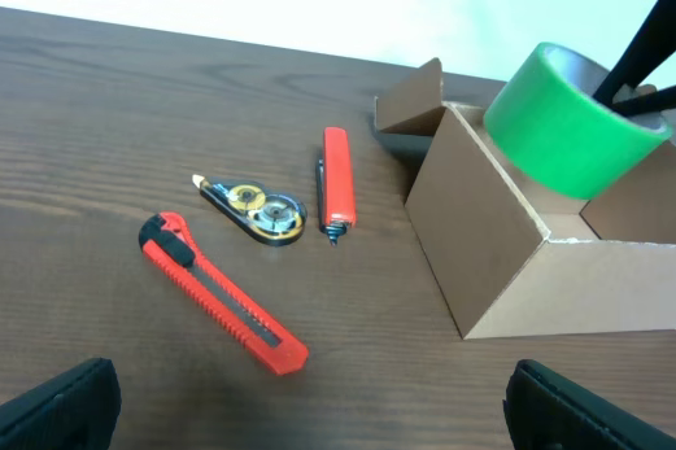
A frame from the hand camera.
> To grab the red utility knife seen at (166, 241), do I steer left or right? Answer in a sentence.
From the hand's current position, the red utility knife seen at (166, 241) is to the left.
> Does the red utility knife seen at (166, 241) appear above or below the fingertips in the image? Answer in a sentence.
In the image, the red utility knife seen at (166, 241) is above the fingertips.
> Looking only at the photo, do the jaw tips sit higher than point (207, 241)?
No.
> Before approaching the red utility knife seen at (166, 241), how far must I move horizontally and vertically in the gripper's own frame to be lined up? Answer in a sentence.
Aligning the claw with the red utility knife seen at (166, 241) in the gripper's own frame takes 3.7 inches left and 2.1 inches down.
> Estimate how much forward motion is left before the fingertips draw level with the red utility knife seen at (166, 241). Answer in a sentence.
Only counting the approach direction, the red utility knife seen at (166, 241) is forward of the fingertip plane by 6.9 inches.
